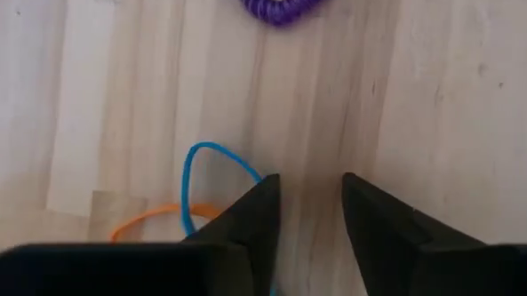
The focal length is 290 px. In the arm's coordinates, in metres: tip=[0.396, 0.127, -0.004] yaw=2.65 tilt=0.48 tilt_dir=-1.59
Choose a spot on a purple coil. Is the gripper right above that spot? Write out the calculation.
Purple coil: at (289, 2)
Spot straight below the gripper: (313, 188)
Gap right in the image ≈ -0.005 m
Gap up in the image ≈ 0.065 m
Image right, in the arm's axes = (cos(yaw), sin(yaw)) = (cos(2.65), sin(2.65)) = (-0.882, 0.472)
Image up, in the arm's axes = (-sin(yaw), cos(yaw)) = (-0.472, -0.882)
Move = gap right × image right + gap up × image up = -0.005 × (-0.882, 0.472) + 0.065 × (-0.472, -0.882) = (-0.026, -0.060) m
New position = tip + move = (0.396, 0.127) + (-0.026, -0.060) = (0.370, 0.067) m
Length of the move = √((-0.026)² + (-0.060)²) = 0.065 m
Lined up (within 0.02 m)? 0.065 ≥ 0.02, so no
